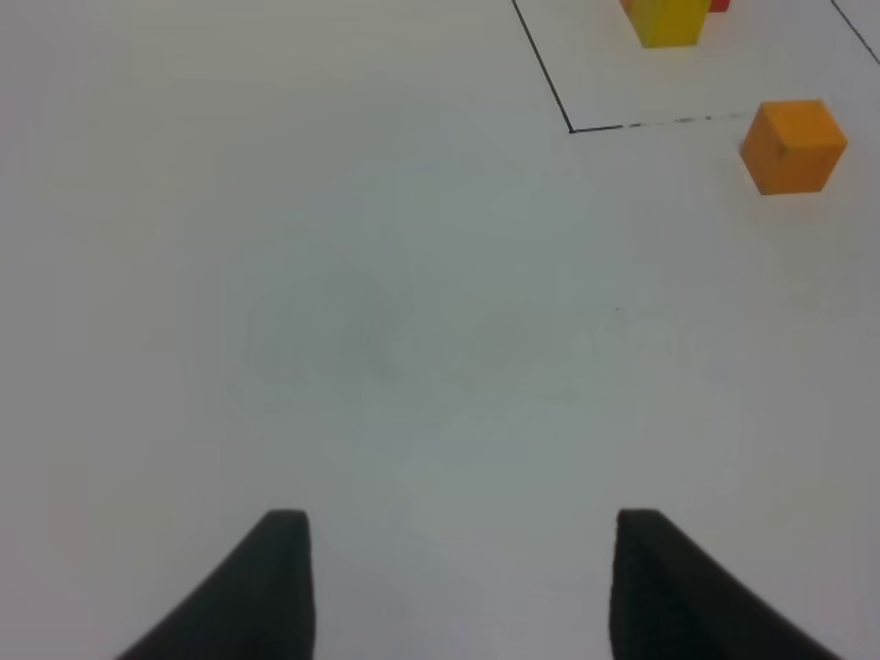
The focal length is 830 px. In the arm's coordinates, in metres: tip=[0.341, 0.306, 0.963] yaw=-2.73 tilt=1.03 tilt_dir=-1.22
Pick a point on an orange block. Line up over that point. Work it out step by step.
Orange block: pixel (795, 143)
Spot straight below the gripper: below the image
Gap right in the image: about 0.225 m
Gap up in the image: about 0.330 m
Image right, in the arm's axes = (cos(yaw), sin(yaw)) = (cos(-2.73), sin(-2.73)) = (-0.916, -0.400)
Image up, in the arm's axes = (-sin(yaw), cos(yaw)) = (0.400, -0.916)
Move = gap right * image right + gap up * image up = 0.225 * (-0.916, -0.400) + 0.330 * (0.400, -0.916) = (-0.074, -0.392) m
Goal = tip + move = (0.341, 0.306) + (-0.074, -0.392) = (0.267, -0.086) m
Length of the move = sqrt((-0.074)^2 + (-0.392)^2) = 0.399 m
Lined up to begin with (within 0.02 m)? 0.399 >= 0.02, so no
